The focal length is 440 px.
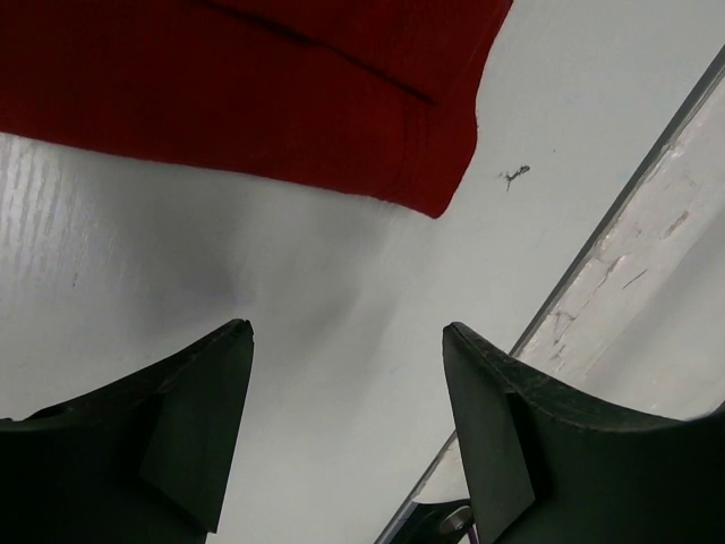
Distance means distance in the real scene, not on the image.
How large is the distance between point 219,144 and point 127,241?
4.3 centimetres

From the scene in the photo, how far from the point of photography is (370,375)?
21.2cm

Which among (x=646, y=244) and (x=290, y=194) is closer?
(x=290, y=194)

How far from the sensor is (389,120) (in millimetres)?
126

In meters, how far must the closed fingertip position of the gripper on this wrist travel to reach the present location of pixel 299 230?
0.04

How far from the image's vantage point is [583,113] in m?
0.18

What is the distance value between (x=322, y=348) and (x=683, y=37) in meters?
0.20

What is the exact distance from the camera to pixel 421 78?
0.410ft

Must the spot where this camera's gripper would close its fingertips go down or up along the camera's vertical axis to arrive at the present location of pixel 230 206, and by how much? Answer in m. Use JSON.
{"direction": "up", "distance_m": 0.038}

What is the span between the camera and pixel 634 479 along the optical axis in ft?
0.16

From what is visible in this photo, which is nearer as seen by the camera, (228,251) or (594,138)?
(228,251)

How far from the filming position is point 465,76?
0.428ft

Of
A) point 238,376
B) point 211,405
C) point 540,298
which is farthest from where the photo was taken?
point 540,298

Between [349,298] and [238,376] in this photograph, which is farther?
[349,298]

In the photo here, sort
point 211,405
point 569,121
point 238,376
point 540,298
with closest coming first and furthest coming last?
point 211,405 < point 238,376 < point 569,121 < point 540,298

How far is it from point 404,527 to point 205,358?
28.7cm

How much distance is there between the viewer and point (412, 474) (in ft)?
0.94

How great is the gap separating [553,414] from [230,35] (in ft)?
0.35

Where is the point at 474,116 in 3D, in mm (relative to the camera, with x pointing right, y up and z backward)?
(34, 50, -137)

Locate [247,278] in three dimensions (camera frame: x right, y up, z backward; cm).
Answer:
(-4.1, 0.0, -15.3)

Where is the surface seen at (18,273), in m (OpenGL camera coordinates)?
(-0.096, 0.001, -0.122)

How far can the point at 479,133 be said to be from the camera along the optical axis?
16.2 centimetres

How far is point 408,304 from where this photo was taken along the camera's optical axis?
19.5cm

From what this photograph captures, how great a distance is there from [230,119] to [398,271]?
92 millimetres

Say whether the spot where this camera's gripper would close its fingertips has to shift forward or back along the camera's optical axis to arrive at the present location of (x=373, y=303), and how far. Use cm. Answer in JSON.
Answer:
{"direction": "forward", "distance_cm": 3.6}

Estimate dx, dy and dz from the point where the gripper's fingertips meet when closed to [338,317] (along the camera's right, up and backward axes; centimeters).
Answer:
(-0.5, 0.0, -3.2)

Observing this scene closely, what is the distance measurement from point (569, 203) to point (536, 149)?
1.60 inches
